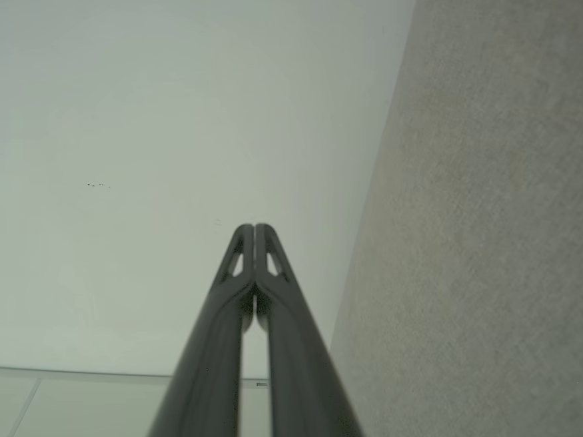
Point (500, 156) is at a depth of 19.1 cm.
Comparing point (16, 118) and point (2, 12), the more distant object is point (16, 118).
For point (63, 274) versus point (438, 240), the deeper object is point (63, 274).
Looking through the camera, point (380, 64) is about 51.8 cm away.
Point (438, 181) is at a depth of 25.1 cm.
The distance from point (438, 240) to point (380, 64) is 37.1 cm.
